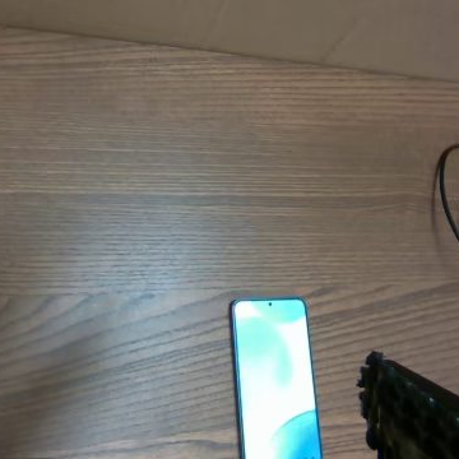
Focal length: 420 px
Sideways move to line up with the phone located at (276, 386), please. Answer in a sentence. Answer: Compared with the fingertips, the phone located at (276, 386) sits off to the side by 9.5 cm to the right.
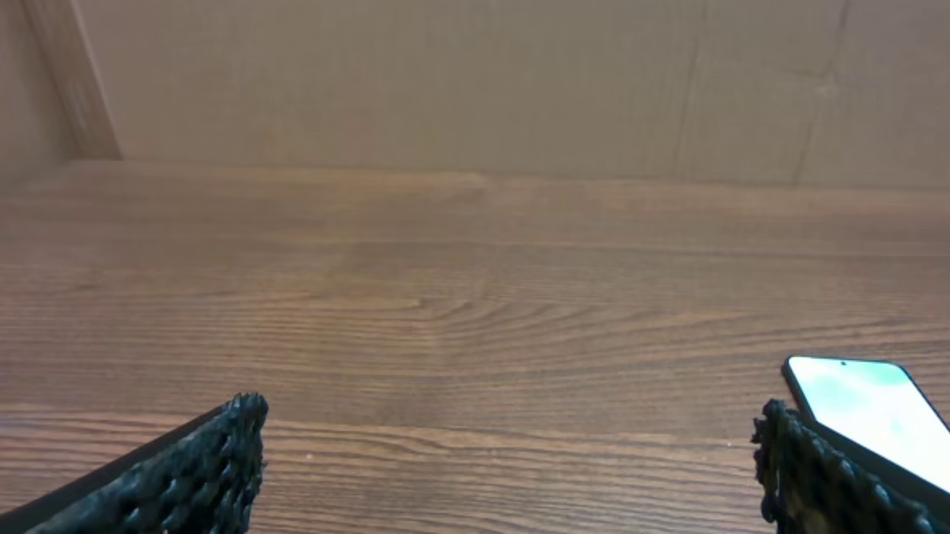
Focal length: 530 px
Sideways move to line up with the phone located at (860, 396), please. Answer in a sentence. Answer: Compared with the fingertips, the phone located at (860, 396) sits off to the side by 21.1 cm to the right.
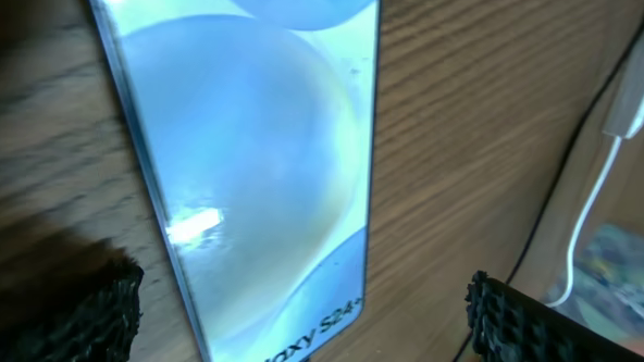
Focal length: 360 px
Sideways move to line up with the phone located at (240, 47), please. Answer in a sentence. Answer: Compared with the fingertips, the phone located at (240, 47) sits off to the side by 1.4 cm to the left.
